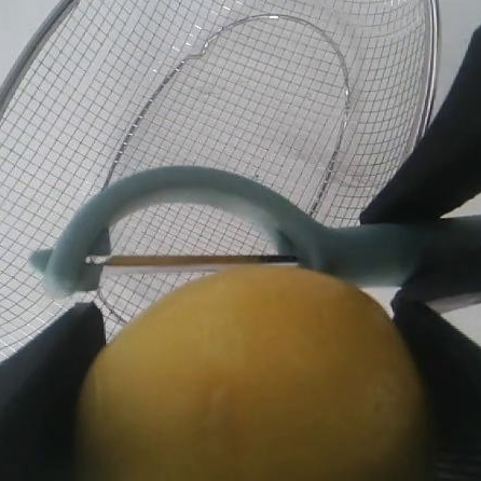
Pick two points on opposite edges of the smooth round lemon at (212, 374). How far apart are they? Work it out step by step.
Actual size ≈ 5.6 cm
Opposite edges: (88, 374), (416, 374)
Size in the image = 416 - 88 = 328 px
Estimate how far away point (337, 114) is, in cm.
31.2
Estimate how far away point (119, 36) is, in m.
0.32
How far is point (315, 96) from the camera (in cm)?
31.9
